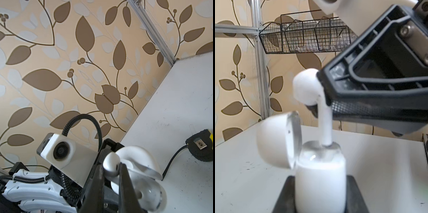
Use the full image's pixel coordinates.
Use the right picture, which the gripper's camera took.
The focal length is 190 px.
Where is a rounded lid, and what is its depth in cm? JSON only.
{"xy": [276, 141], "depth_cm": 7.8}
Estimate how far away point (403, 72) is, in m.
0.118
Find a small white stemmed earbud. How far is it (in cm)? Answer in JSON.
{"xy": [305, 85], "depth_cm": 8.6}
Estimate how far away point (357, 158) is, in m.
0.583
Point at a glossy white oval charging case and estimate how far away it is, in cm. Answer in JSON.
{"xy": [320, 191], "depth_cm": 6.7}
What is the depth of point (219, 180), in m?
0.523
